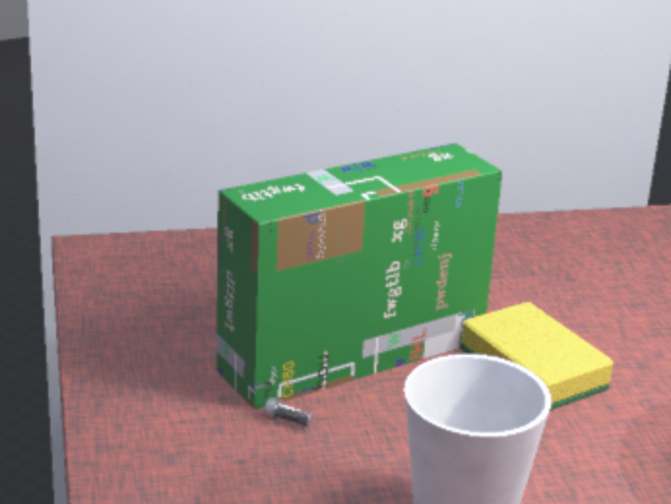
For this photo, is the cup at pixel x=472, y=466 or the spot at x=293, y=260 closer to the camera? the cup at pixel x=472, y=466
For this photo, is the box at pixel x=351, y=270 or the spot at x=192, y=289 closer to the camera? the box at pixel x=351, y=270
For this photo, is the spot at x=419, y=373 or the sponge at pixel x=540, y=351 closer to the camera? the spot at x=419, y=373
